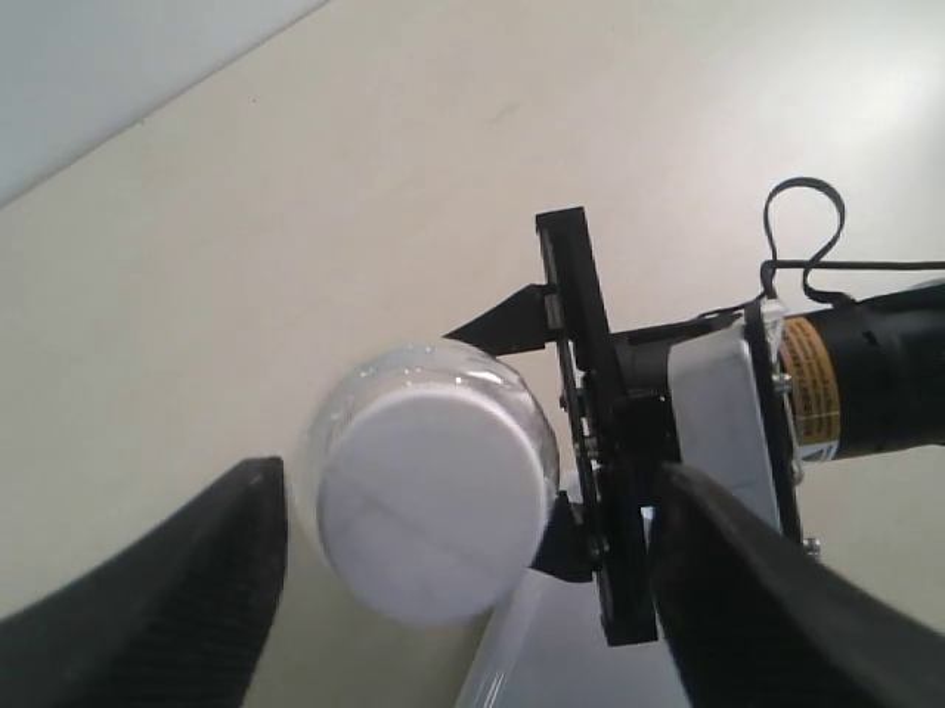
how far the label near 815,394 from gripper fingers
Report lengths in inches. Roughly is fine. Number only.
7
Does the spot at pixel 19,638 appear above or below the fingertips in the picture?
below
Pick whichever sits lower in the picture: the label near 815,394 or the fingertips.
the fingertips
